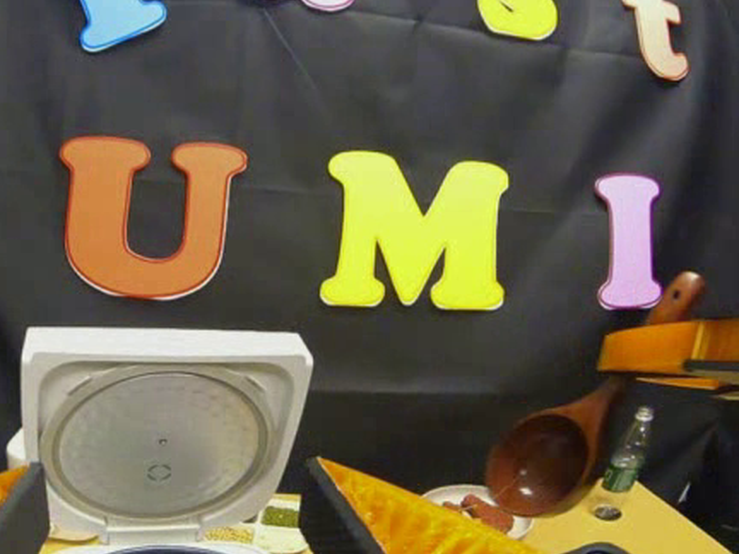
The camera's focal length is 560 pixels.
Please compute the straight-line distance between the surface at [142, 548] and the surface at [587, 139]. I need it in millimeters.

1045 mm.

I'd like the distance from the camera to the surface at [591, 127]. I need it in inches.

39.6 in.

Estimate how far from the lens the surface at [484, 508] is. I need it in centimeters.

80.9 cm.

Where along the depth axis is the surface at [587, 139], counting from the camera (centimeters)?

100.7 cm.

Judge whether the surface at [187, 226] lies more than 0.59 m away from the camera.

Yes.

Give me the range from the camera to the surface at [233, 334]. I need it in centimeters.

43.4 cm.

